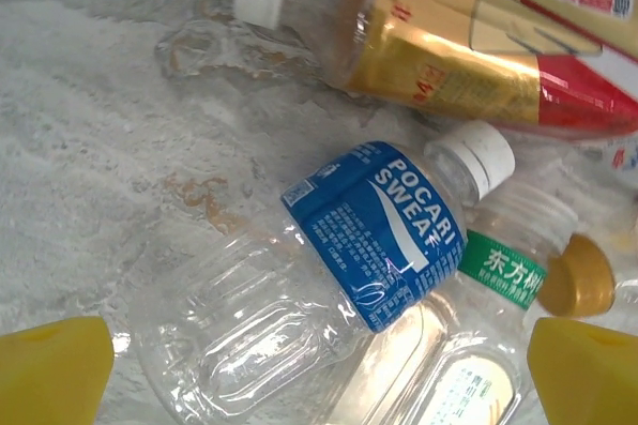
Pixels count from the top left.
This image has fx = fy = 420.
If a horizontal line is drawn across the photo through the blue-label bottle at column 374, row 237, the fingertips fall below it.
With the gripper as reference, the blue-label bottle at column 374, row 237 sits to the right.
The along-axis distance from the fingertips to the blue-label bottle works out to 5.5 cm.
